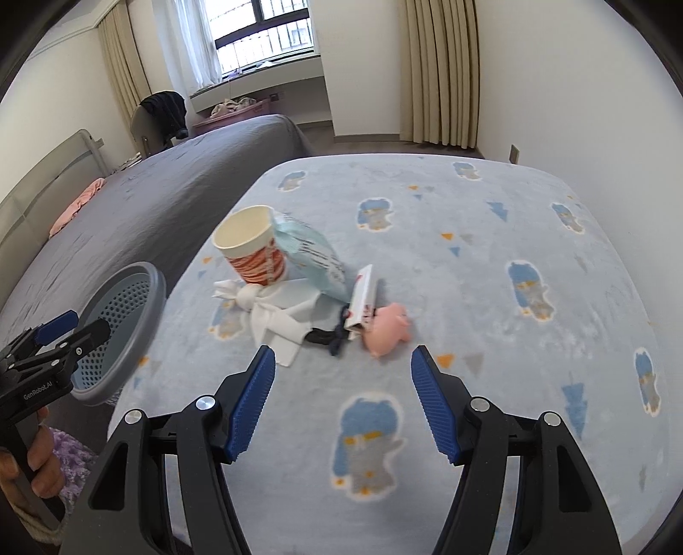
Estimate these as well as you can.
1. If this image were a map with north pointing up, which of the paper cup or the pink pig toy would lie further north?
the paper cup
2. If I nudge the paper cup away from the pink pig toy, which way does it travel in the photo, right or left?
left
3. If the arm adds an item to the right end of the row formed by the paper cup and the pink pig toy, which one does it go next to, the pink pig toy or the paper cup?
the pink pig toy
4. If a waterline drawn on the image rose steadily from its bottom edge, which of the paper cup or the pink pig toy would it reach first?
the pink pig toy
